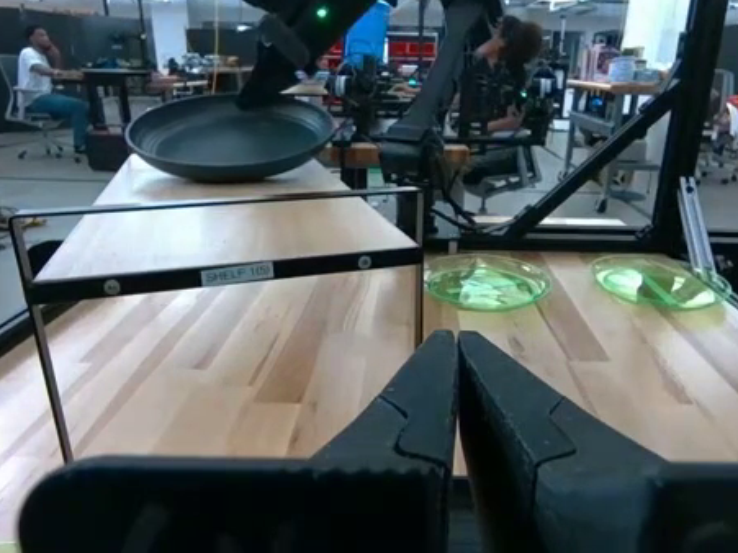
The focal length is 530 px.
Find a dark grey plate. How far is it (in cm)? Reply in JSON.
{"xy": [203, 141], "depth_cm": 51.8}
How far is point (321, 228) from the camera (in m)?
0.343
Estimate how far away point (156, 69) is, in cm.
439.3
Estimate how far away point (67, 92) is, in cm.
452.8
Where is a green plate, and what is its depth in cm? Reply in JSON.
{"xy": [640, 277], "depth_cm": 66.6}
